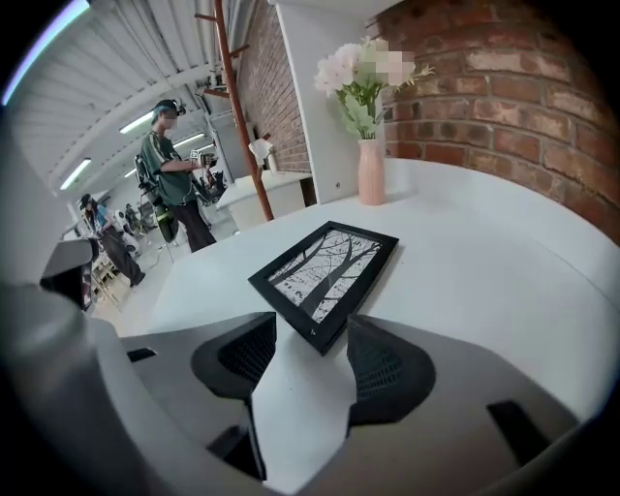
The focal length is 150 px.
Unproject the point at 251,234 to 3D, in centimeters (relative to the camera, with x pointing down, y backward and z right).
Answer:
(-2.0, -28.0, -12.5)

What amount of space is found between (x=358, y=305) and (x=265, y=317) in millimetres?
78

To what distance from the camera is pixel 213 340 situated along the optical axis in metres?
0.051

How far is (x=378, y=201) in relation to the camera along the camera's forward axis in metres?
0.288

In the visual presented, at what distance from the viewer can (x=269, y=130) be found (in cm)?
120.4

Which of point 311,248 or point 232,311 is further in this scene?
point 311,248

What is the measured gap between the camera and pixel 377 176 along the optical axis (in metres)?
0.262

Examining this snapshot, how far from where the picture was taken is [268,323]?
8.4cm

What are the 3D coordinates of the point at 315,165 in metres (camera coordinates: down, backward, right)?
(-0.172, -0.294, 0.003)

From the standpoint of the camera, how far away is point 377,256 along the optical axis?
0.156m

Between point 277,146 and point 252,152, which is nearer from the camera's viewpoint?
point 252,152

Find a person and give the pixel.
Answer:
(175, 175)

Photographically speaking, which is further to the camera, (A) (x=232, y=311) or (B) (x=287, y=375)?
(A) (x=232, y=311)

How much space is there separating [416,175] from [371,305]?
35.2 cm

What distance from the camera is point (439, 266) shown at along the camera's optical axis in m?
0.138

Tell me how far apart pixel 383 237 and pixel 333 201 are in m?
0.208

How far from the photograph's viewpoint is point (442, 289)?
0.116 meters

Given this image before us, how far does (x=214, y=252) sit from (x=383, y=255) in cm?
28.7
